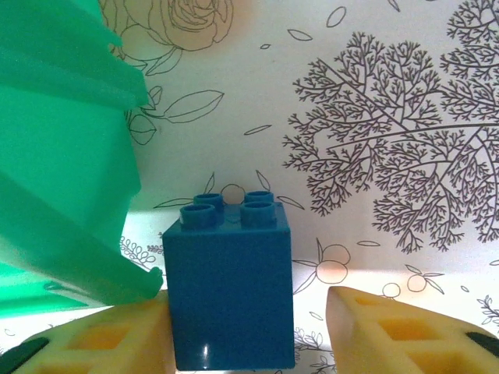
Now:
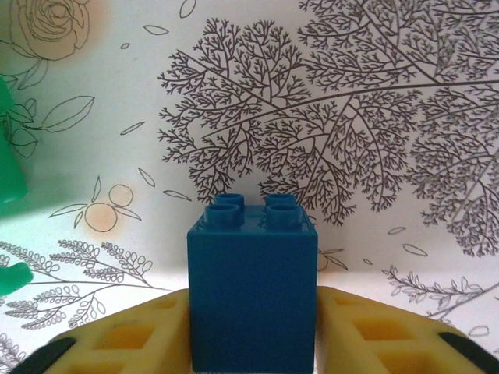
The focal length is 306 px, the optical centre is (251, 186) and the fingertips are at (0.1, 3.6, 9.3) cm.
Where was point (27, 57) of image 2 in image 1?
[162, 44]
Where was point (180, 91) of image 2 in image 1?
[313, 100]
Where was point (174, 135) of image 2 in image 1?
[299, 142]
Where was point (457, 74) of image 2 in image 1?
out of view
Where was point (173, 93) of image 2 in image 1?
[306, 100]
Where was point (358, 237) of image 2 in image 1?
[460, 264]
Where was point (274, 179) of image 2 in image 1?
[390, 198]
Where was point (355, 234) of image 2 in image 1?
[457, 261]
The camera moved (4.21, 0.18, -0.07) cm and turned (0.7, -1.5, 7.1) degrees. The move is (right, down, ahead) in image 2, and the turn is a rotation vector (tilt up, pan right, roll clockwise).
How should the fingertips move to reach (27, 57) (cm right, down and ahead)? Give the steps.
Match in image 1: (162, 44)
Lens distortion: small
Corrected for the turn = (162, 44) rotated by (-0.7, 1.5, -7.1) degrees = (155, 61)
Shift in x = 155 − 27 = 128 px
Pixels from centre = 155 − 251 = -96 px
Depth = (focal length × move right − pixels from centre × move ahead) ÷ shift = (306 × 4.21 − (-96) × (-0.07)) ÷ 128 = (1288.26 − 6.72) ÷ 128 = 1281.54 ÷ 128 = 10.0 cm
Right of the camera = (x − centre x) × depth ÷ focal length = (27 − 251) × 10.0 ÷ 306 = -7.3 cm
Down from the camera = (y − centre y) × depth ÷ focal length = (57 − 186) × 10.0 ÷ 306 = -4.2 cm
From the fingertips = (right, down, depth) − fingertips = (-7.3, -4.2, 10.0) − (0.1, 3.6, 9.3) = (-7.4, -7.8, 0.7) cm
Would the fingertips close on that exact spot? no
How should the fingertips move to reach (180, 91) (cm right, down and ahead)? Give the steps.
Match in image 1: (313, 100)
Lens distortion: small
Corrected for the turn = (313, 100) rotated by (-0.7, 1.5, -7.1) degrees = (310, 96)
Shift in x = 310 − 180 = 130 px
Pixels from centre = 310 − 251 = 59 px
Depth = (focal length × move right − pixels from centre × move ahead) ÷ shift = (306 × 4.21 − 59 × (-0.07)) ÷ 130 = (1288.26 − (-4.13)) ÷ 130 = 1292.39 ÷ 130 = 9.9 cm
Right of the camera = (x − centre x) × depth ÷ focal length = (180 − 251) × 9.9 ÷ 306 = -2.3 cm
Down from the camera = (y − centre y) × depth ÷ focal length = (91 − 186) × 9.9 ÷ 306 = -3.1 cm
From the fingertips = (right, down, depth) − fingertips = (-2.3, -3.1, 9.9) − (0.1, 3.6, 9.3) = (-2.4, -6.7, 0.6) cm
Would the fingertips close on that exact spot? no
